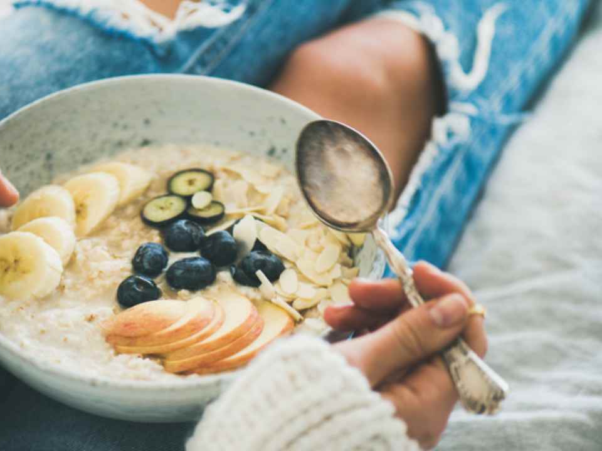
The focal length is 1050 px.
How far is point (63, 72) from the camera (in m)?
0.59
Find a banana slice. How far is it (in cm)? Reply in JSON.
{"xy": [20, 266], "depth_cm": 47.7}
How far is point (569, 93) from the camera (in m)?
0.68
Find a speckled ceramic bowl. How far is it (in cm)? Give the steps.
Location: (95, 139)
Edges: (14, 373), (194, 77)
Apparent size = √((194 - 14)² + (373 - 77)²) = 346 px
True size ≈ 17.8 cm
Distance from the camera = focal length × true size / apparent size = 1050 × 17.8 / 346 = 54.0 cm
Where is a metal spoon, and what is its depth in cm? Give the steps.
Location: (360, 207)
Edges: (310, 123), (493, 411)
Apparent size = √((493 - 310)² + (411 - 123)²) = 341 px
True size ≈ 15.5 cm
Distance from the camera = focal length × true size / apparent size = 1050 × 15.5 / 341 = 47.7 cm
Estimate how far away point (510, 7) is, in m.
0.67
